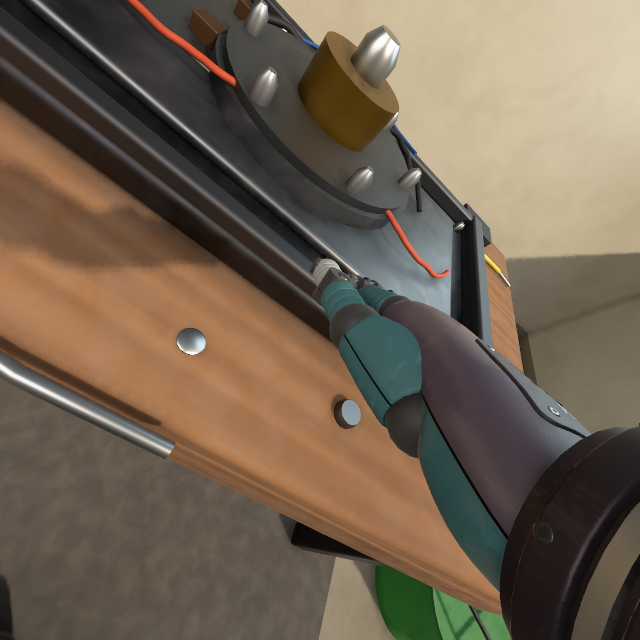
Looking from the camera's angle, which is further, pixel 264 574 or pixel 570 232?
pixel 570 232

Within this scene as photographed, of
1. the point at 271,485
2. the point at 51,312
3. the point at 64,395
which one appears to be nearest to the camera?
the point at 64,395

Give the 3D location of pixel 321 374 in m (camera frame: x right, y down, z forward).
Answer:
(0.002, 0.077, 0.441)

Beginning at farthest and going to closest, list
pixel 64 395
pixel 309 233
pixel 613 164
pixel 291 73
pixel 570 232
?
1. pixel 570 232
2. pixel 613 164
3. pixel 291 73
4. pixel 309 233
5. pixel 64 395

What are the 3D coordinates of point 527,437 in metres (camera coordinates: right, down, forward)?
(0.046, 0.026, 0.070)

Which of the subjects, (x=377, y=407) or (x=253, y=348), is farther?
(x=253, y=348)

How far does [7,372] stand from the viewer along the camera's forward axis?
0.765ft

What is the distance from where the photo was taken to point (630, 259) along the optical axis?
231.6cm

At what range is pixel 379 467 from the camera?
1.423ft

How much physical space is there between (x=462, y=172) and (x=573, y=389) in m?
1.872

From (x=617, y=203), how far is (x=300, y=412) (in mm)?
2775

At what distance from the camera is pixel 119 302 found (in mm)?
323

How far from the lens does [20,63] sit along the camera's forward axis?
0.960ft

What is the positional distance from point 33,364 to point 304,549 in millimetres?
1082

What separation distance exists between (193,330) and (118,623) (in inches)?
35.28

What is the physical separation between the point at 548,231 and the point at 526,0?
4.548 ft

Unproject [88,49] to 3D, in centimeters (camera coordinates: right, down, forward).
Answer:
(-25.4, -29.7, 34.4)

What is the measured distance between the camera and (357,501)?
0.391 meters

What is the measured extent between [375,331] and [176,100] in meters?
0.432

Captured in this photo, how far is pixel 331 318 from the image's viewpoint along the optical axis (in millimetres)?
136

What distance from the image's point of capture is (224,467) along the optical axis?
1.206 ft

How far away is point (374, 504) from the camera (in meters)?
0.404

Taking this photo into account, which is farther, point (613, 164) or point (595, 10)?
point (613, 164)
